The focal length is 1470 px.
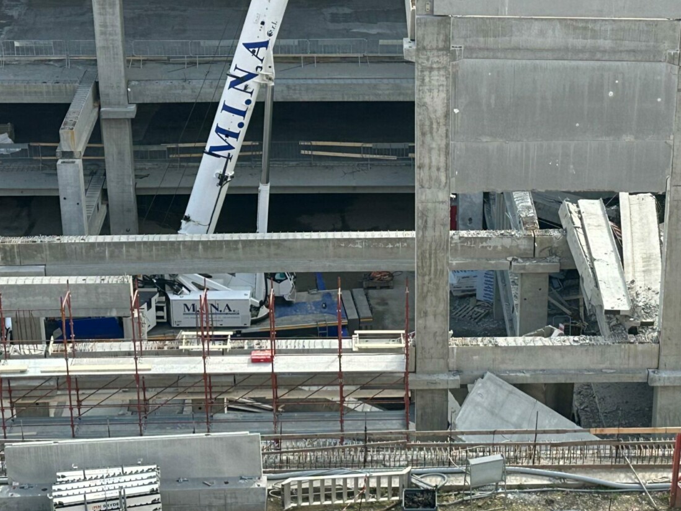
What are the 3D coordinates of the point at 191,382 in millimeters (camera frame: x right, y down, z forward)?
(-3336, 2857, 33237)

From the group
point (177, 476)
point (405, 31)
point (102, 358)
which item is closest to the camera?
point (177, 476)

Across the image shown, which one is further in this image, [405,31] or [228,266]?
[405,31]

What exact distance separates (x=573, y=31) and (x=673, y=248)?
4770mm

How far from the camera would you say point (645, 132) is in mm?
27525

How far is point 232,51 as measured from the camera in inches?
1878

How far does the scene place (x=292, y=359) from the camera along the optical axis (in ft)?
99.5

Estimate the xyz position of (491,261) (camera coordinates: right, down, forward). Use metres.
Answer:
(3.69, 0.14, 35.60)

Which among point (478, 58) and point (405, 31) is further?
point (405, 31)

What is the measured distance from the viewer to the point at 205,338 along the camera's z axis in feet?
99.7

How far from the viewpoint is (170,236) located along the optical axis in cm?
3772

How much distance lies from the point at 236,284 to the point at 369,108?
14736 mm

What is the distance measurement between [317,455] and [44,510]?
16.9 feet

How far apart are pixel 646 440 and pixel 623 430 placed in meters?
1.14

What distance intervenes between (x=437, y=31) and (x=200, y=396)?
9.91m

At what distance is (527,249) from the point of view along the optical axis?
3551cm

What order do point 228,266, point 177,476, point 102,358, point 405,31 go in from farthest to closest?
1. point 405,31
2. point 228,266
3. point 102,358
4. point 177,476

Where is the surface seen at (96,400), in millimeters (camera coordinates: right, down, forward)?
(-5481, 3256, 33459)

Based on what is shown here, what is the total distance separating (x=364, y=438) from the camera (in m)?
28.0

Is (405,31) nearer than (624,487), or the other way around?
(624,487)

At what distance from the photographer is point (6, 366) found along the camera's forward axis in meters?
30.6

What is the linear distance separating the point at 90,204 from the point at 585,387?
1841 centimetres

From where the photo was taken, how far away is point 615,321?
32.1 m
